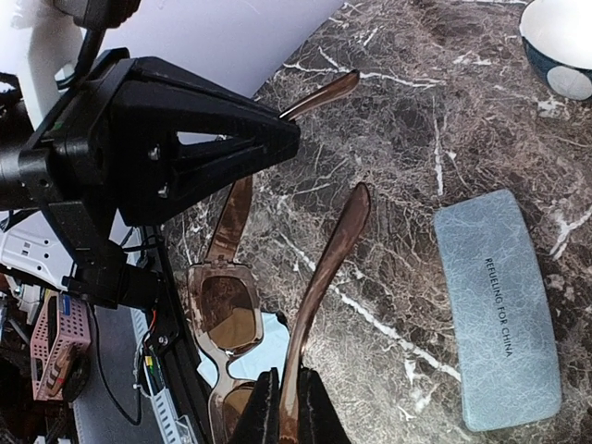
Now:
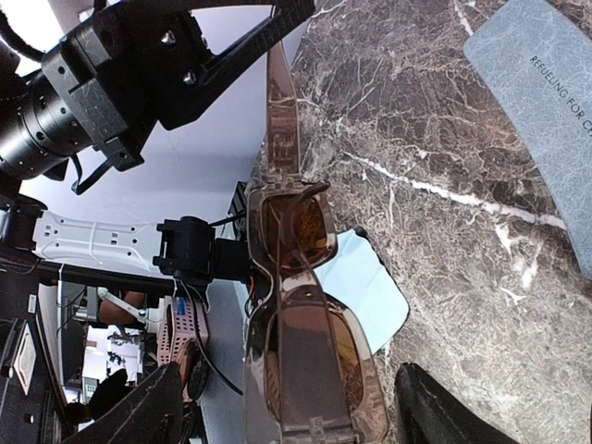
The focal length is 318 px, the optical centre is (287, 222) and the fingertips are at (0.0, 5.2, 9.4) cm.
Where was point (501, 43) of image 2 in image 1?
[469, 231]
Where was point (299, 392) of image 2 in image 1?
out of view
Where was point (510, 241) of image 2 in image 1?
[413, 375]
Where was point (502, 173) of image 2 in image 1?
[424, 322]
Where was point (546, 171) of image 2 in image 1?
[462, 352]
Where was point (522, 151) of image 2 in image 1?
[445, 311]
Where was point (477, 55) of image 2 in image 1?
[445, 231]
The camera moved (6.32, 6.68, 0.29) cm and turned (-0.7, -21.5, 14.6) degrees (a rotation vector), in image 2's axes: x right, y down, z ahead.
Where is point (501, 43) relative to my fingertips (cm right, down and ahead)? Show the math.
Match in image 1: (469, 231)
Lens distortion: too large to triangulate
Estimated depth ≈ 13.4 cm
Right of the camera ≈ 12.4 cm
Down from the camera ≈ -10.4 cm
Offset = (right, down, depth) − fingertips = (12.4, -10.4, 13.4) − (0.0, 5.2, 9.4) = (12.4, -15.6, 4.0) cm
Between the fingers? no
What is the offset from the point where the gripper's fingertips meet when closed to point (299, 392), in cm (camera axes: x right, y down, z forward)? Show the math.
Match in image 1: out of view, so can't triangulate
Estimated depth ≈ 7.4 cm
Right of the camera ≈ 0.3 cm
Down from the camera ≈ 4.4 cm
Offset = (right, down, depth) − fingertips = (0.3, 4.4, 7.4) − (0.0, 5.2, 9.4) = (0.3, -0.8, -2.0) cm
Between the fingers? maybe
